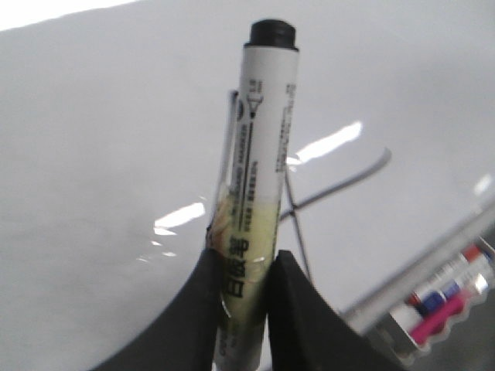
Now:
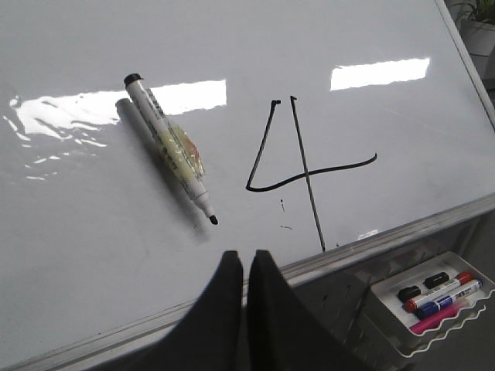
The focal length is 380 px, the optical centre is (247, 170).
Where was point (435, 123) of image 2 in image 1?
[471, 88]
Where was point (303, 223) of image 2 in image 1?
hidden
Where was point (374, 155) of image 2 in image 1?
[385, 155]
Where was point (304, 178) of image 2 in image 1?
[291, 218]
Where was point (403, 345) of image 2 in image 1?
[401, 349]
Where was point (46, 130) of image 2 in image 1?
out of view
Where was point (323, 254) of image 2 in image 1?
hidden
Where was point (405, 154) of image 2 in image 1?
[429, 144]
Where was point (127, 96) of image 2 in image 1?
out of view
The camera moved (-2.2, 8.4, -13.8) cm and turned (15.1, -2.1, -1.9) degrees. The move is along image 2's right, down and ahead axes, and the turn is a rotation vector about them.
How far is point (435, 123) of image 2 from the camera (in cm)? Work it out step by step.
In image 1: (471, 88)
Lens distortion: small
Corrected for the turn = (471, 88) rotated by (-15.1, 2.1, 1.9) degrees = (487, 196)
Parallax in y = 196 - 123 = 73 px
Pixels from centre = 196 - 170 = 26 px
Depth = (focal length * move down - pixels from centre * move ahead) / parallax = (380 * 8.4 - 26 * (-13.8)) / 73 = (3192 - (-358.8)) / 73 = 3550.8 / 73 = 48.6 cm
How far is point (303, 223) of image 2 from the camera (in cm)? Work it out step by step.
In image 1: hidden, so can't triangulate
Depth by eye ≈ 34.7 cm
